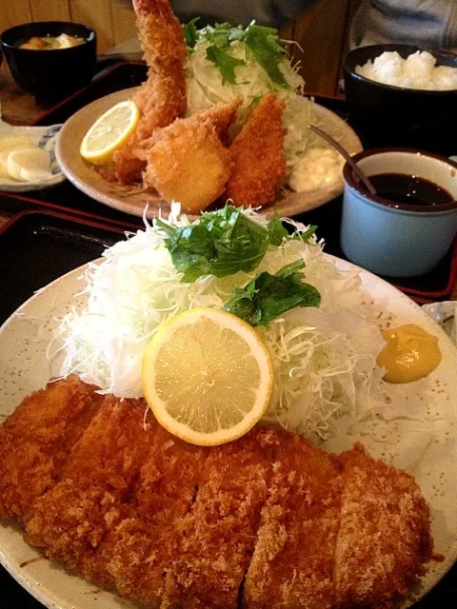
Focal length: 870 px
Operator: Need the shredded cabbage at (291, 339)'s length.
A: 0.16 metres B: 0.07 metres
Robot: A
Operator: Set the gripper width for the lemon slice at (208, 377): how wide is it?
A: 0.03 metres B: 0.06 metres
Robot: B
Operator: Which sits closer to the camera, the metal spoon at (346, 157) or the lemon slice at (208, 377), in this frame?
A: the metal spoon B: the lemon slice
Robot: B
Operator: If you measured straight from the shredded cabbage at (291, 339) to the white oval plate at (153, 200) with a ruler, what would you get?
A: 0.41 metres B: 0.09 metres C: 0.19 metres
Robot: C
